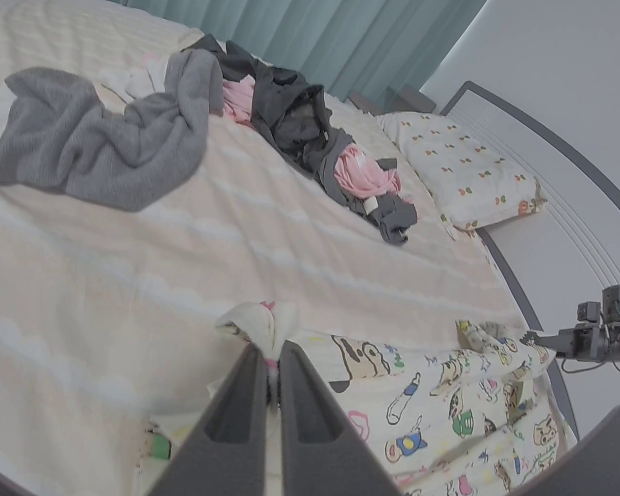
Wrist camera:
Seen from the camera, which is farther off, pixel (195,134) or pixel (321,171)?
Looks like pixel (321,171).
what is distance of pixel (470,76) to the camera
Close to 39.7 in.
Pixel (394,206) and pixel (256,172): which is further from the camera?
I'd go with pixel (394,206).
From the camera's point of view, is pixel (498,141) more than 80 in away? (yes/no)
No.
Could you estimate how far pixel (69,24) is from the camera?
I'd say 11.2 in.
